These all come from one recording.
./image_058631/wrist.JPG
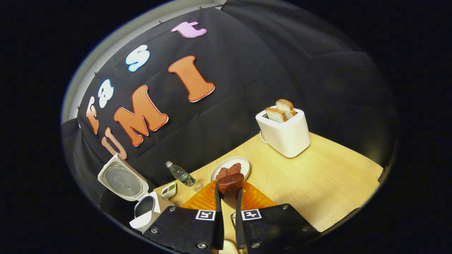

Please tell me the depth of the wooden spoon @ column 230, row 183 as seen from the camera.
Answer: 4.3 inches.
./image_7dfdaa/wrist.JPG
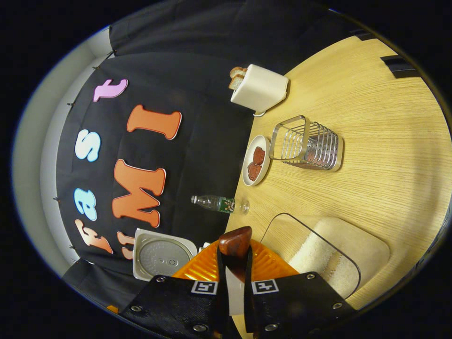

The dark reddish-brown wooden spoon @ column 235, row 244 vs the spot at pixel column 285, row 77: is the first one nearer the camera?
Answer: Yep.
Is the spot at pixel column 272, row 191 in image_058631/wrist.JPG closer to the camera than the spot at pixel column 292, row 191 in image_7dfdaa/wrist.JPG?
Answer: Yep.
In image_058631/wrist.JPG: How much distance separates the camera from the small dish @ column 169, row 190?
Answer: 21.8 inches.
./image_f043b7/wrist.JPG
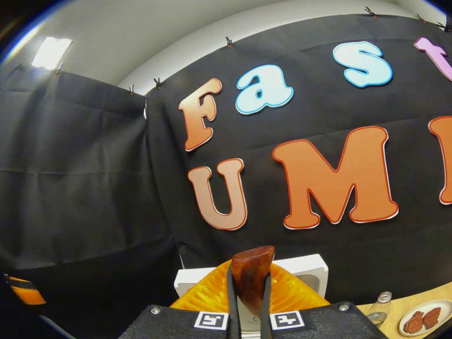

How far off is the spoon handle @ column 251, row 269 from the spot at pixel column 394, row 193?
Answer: 20.2 inches.
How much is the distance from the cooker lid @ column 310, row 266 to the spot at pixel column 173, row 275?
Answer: 32.8 inches.
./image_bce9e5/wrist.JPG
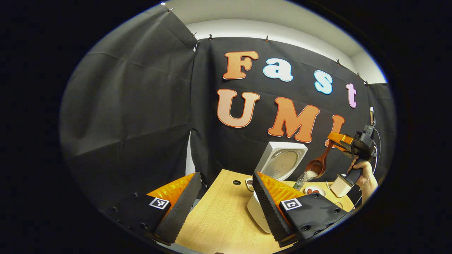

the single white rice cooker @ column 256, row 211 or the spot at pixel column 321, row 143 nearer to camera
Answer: The single white rice cooker @ column 256, row 211.
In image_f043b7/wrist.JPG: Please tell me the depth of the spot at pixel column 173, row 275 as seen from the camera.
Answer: 31.1 inches.
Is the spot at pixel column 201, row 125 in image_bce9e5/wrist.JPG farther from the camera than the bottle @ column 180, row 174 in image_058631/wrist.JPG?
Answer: Yep.
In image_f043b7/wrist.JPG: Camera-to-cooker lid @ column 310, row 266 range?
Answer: 8.0 inches.
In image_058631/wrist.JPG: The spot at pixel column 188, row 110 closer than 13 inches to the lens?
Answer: Nope.
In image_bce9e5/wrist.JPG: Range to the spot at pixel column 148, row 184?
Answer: 19.4 inches.
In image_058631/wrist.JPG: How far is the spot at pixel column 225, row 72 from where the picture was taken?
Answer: 21.6 inches.
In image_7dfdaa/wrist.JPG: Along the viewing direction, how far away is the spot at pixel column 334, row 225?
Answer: 7.1 inches.
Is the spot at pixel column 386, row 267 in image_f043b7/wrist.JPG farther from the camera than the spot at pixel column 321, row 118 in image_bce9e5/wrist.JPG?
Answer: Nope.
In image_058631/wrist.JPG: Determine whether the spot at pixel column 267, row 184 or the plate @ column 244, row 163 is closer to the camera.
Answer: The spot at pixel column 267, row 184.
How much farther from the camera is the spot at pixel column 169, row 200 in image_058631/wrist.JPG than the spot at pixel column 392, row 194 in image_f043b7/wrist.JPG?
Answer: 4.3 inches.
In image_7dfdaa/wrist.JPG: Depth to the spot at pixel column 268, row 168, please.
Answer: 19.5 inches.
